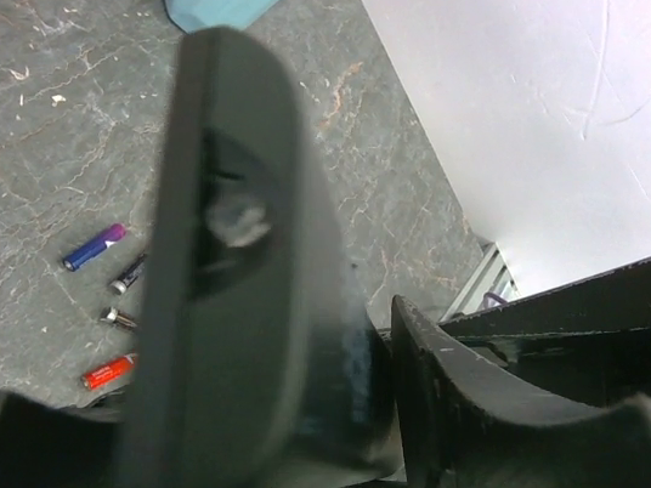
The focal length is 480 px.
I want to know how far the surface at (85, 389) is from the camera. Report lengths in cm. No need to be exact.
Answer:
About 28 centimeters from the camera.
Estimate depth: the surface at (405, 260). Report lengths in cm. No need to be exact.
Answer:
57 centimeters, roughly.
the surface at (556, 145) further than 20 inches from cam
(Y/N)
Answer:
Y
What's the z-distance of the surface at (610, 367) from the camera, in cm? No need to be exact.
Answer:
I'd estimate 15 centimeters.
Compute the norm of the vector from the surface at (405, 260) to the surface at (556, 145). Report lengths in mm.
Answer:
Somewhere around 296 millimeters.
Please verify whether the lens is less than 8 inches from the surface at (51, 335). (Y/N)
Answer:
N
